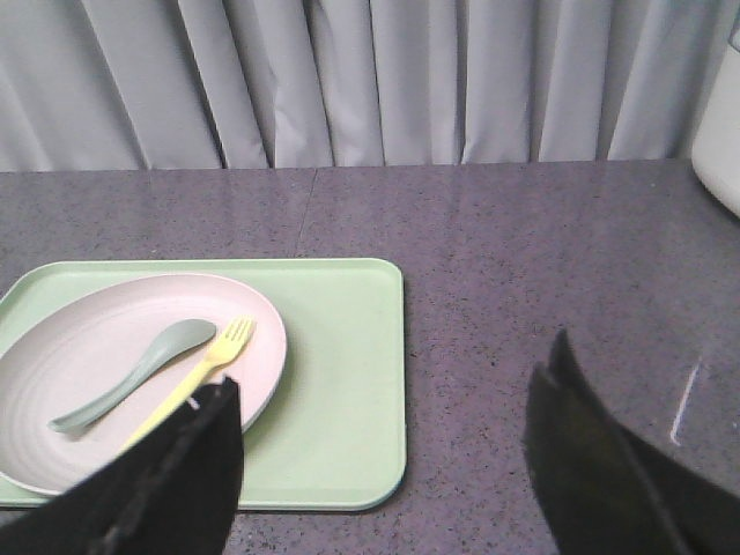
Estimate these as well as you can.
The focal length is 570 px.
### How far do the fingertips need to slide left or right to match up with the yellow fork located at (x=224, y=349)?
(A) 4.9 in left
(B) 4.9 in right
A

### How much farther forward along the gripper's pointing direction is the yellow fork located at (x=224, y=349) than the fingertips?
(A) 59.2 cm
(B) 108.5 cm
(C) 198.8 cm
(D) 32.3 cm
D

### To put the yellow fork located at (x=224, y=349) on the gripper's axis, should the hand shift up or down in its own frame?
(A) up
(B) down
B

